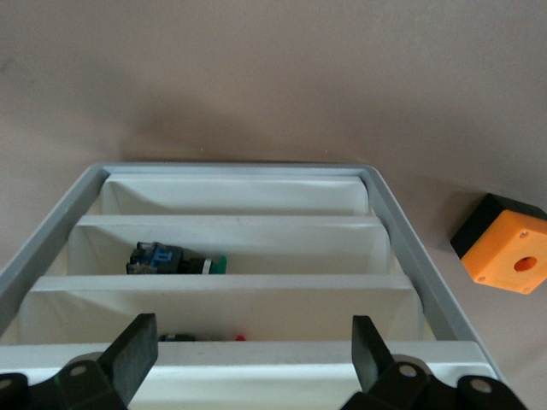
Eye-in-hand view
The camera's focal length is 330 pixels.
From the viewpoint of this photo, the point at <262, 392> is seventeen centimetres away.
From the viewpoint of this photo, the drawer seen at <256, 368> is sixteen centimetres away.
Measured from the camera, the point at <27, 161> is thirty-four centimetres away.
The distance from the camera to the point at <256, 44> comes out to twenty-eight centimetres.
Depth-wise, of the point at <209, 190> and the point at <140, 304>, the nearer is the point at <140, 304>.
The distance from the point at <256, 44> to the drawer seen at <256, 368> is twenty-five centimetres.
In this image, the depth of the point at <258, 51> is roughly twenty-eight centimetres.
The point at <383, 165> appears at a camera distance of thirty-four centimetres.
